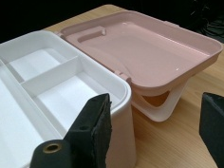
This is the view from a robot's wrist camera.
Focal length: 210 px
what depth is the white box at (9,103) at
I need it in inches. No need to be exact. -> 10 inches.
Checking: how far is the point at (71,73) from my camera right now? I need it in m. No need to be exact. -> 0.27 metres.
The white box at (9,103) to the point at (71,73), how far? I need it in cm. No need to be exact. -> 8 centimetres.
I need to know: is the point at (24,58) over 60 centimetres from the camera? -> No.
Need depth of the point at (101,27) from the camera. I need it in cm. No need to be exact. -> 38 centimetres.
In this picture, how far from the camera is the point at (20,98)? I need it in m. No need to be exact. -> 0.24 metres.
